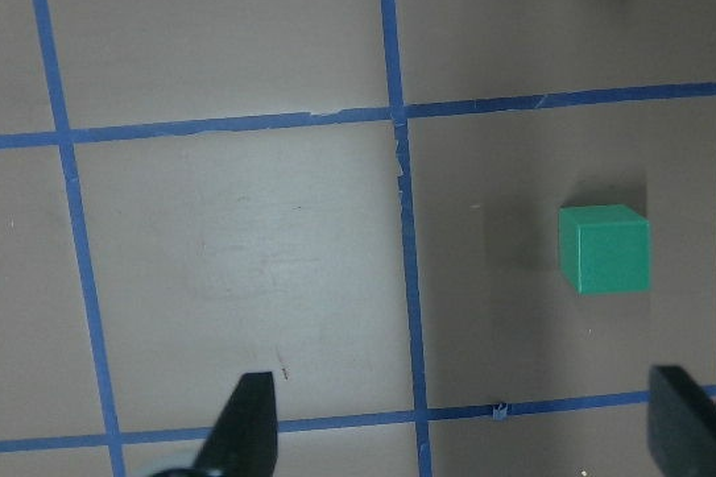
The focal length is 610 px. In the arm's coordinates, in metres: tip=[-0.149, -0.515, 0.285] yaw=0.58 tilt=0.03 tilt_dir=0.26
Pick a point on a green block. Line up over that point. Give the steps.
Green block: pixel (604, 239)
Going straight down, the gripper lands at: (417, 192)
Error right in the image ≈ 0.123 m
Error up in the image ≈ -0.026 m
Image right, in the arm's axes = (cos(yaw), sin(yaw)) = (cos(0.58), sin(0.58)) = (0.836, 0.548)
Image up, in the arm's axes = (-sin(yaw), cos(yaw)) = (-0.548, 0.836)
Move = error right × image right + error up × image up = 0.123 × (0.836, 0.548) + (-0.026) × (-0.548, 0.836) = (0.117, 0.046) m
Goal = tip + move = (-0.149, -0.515) + (0.117, 0.046) = (-0.032, -0.469) m
Distance to move = √(0.117² + 0.046²) = 0.126 m
Lined up already (within 0.02 m)? 0.126 ≥ 0.02, so no
